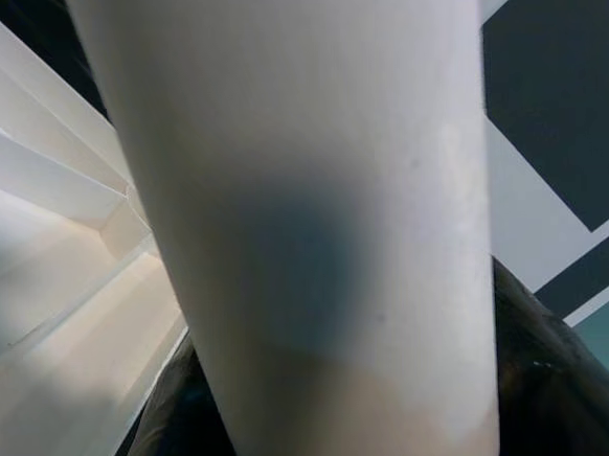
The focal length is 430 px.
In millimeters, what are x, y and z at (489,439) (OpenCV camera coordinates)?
(26, 30, 59)

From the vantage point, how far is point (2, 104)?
0.764 ft

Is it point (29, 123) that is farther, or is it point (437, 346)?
point (29, 123)

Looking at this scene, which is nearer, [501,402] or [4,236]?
[501,402]

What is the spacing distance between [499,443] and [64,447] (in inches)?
5.54

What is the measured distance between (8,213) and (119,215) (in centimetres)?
5.6

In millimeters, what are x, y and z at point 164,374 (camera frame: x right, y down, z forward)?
(-22, 23, 68)

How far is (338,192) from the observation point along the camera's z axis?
5.1 centimetres

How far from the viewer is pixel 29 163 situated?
8.27 inches

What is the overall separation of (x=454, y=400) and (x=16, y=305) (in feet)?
0.581

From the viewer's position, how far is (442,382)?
54 mm

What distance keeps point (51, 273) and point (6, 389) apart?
0.217 feet

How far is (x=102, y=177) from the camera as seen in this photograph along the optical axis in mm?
246

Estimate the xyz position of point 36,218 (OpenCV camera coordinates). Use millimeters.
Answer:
(-135, -5, 212)

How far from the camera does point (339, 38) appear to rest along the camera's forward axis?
46 mm

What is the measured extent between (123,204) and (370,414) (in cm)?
22.7

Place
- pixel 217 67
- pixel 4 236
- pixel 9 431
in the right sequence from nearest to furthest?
1. pixel 217 67
2. pixel 9 431
3. pixel 4 236

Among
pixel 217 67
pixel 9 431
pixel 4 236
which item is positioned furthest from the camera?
pixel 4 236

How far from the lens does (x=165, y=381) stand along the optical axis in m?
0.065

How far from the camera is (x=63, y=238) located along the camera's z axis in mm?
218

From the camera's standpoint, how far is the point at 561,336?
61 millimetres

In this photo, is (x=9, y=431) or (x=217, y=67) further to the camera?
(x=9, y=431)

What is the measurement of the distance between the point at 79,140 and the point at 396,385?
25.3 cm
